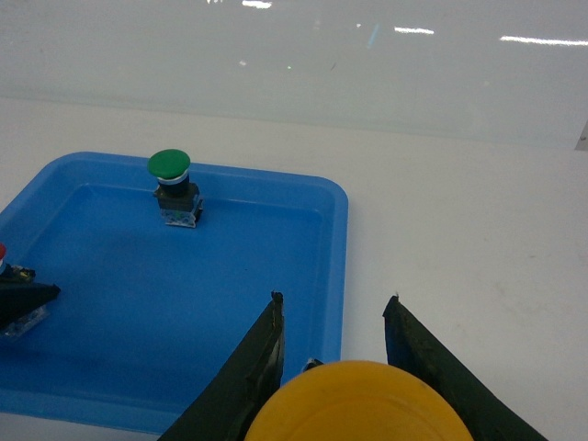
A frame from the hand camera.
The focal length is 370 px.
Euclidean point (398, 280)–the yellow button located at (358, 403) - 30.5 cm.
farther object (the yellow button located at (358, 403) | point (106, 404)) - Point (106, 404).
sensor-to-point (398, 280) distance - 35.3 cm.
